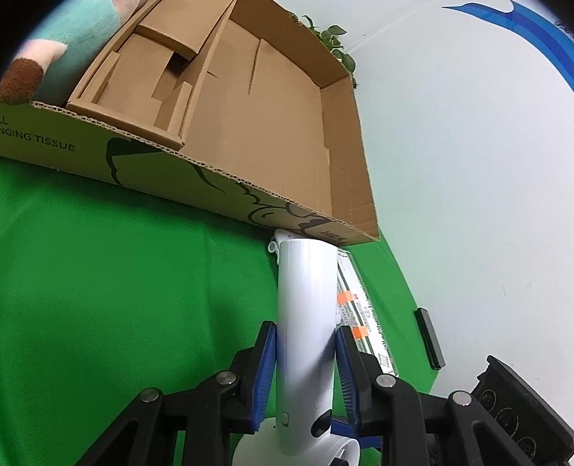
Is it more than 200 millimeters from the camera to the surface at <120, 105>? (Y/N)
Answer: N.
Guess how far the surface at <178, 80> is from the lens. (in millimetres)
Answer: 194 millimeters.
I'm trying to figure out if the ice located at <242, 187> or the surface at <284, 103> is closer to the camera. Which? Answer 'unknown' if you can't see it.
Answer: unknown
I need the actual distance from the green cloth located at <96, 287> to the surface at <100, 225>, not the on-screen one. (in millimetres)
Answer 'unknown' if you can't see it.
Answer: 42 millimeters.
